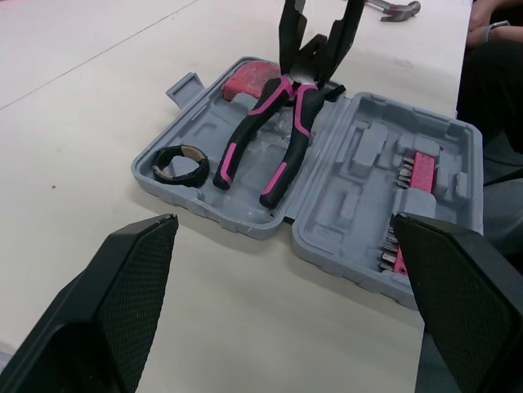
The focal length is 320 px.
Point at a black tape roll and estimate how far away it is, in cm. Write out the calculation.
Position in the image: (194, 179)
Endpoints: (153, 161), (209, 168)
Size in the image = √((209 - 153)² + (168 - 161)²) = 56 px
Real size ≈ 4.3 cm
Depth = focal length × real size / size in the image = 320 × 4.3 / 56 = 24.6 cm
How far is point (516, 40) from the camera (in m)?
0.757
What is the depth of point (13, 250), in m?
0.207
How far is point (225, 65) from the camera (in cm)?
37.7
